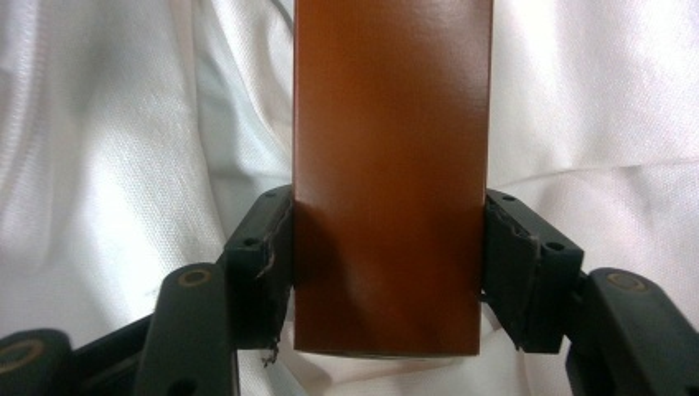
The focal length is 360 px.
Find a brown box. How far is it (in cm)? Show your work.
Pixel: (391, 76)
Opposite edges: (294, 176), (483, 178)
Size in the image = √((483 − 294)² + (178 − 176)²) = 189 px
True size ≈ 4.8 cm
Depth = focal length × true size ÷ size in the image = 360 × 4.8 ÷ 189 = 9.1 cm
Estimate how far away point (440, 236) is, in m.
0.091
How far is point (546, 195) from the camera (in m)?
0.152
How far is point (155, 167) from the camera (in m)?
0.115
